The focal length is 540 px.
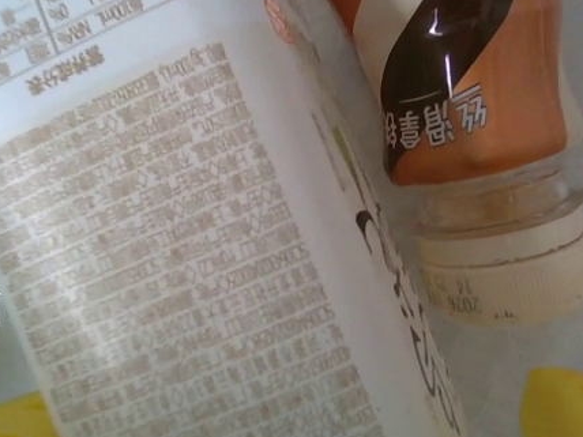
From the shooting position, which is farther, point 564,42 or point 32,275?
point 564,42

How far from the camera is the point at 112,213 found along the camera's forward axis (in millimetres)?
59

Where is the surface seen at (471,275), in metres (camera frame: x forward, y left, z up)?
(0.091, -0.031, -0.010)

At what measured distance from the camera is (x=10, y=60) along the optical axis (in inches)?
2.41

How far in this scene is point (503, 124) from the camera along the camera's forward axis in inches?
3.22

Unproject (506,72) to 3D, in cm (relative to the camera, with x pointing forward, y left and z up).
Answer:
(8.0, -3.3, 2.3)

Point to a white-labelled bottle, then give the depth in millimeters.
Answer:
(200, 278), 59 millimeters

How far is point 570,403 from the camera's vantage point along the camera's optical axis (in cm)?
7.5

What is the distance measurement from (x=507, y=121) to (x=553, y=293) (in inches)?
1.24

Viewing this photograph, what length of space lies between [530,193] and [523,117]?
0.046ft

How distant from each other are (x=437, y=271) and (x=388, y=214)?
0.030m

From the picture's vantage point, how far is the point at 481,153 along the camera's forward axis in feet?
0.273

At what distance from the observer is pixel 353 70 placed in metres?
0.123

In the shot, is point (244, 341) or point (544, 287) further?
point (544, 287)

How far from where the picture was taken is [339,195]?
65 mm

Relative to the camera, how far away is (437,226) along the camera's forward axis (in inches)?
3.68

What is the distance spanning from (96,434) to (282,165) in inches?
1.43

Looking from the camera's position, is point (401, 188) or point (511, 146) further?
point (401, 188)
